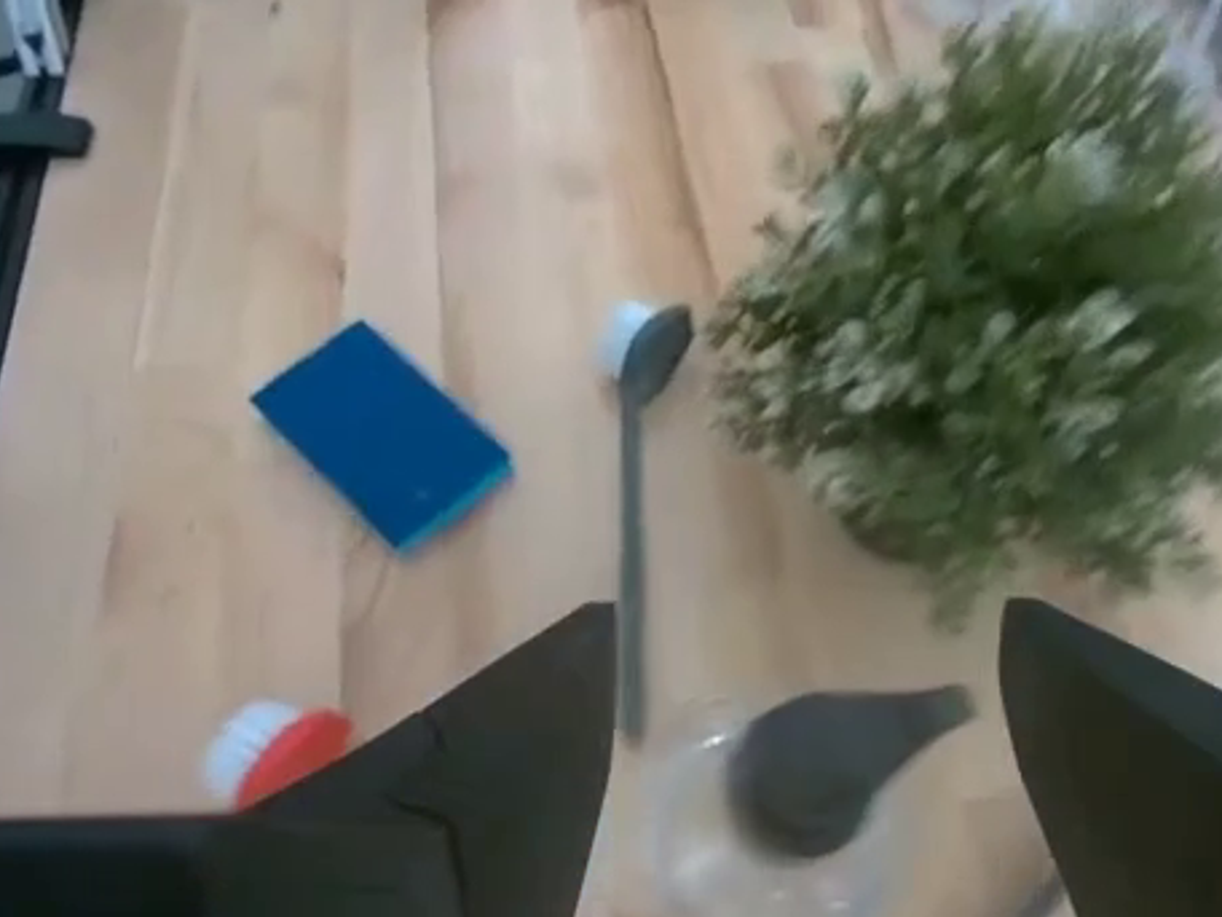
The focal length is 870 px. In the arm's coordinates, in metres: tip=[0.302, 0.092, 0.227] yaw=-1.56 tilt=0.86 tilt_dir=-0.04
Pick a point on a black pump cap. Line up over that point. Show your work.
Black pump cap: pixel (829, 746)
Spot straight below the gripper: (774, 740)
Offset right in the image ≈ 0.010 m
Offset up in the image ≈ -0.002 m
Image right, in the arm's axes = (cos(yaw), sin(yaw)) = (cos(-1.56), sin(-1.56)) = (0.011, -1.000)
Image up, in the arm's axes = (-sin(yaw), cos(yaw)) = (1.000, 0.011)
Move = offset right × image right + offset up × image up = 0.010 × (0.011, -1.000) + (-0.002) × (1.000, 0.011) = (-0.002, -0.010) m
Goal = tip + move = (0.302, 0.092) + (-0.002, -0.010) = (0.300, 0.082) m
Distance to move = √((-0.002)² + (-0.010)²) = 0.010 m
Already lined up (within 0.02 m)? 0.010 < 0.02, so yes
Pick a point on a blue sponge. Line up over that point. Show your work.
Blue sponge: pixel (395, 443)
Spot straight below the gripper: (774, 740)
Offset right in the image ≈ -0.146 m
Offset up in the image ≈ 0.162 m
Image right, in the arm's axes = (cos(yaw), sin(yaw)) = (cos(-1.56), sin(-1.56)) = (0.011, -1.000)
Image up, in the arm's axes = (-sin(yaw), cos(yaw)) = (1.000, 0.011)
Move = offset right × image right + offset up × image up = -0.146 × (0.011, -1.000) + 0.162 × (1.000, 0.011) = (0.160, 0.148) m
Goal = tip + move = (0.302, 0.092) + (0.160, 0.148) = (0.462, 0.240) m
Distance to move = √(0.160² + 0.148²) = 0.218 m
Already lined up (within 0.02 m)? 0.218 ≥ 0.02, so no
